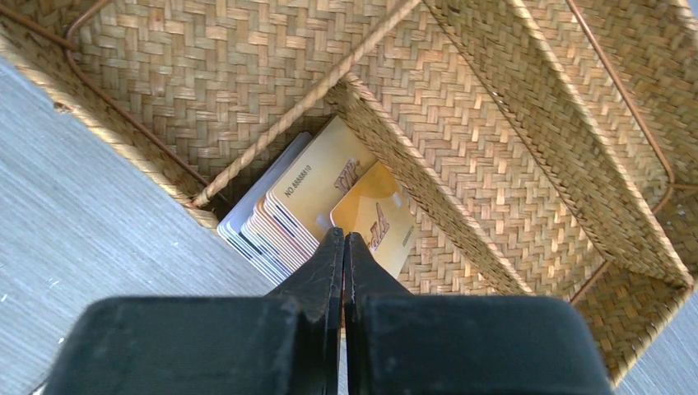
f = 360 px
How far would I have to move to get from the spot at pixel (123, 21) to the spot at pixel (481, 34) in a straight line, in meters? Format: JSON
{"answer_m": 0.195}
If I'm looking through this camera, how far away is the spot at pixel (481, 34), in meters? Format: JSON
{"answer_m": 0.209}
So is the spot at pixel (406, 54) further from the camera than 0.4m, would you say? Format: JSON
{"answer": false}
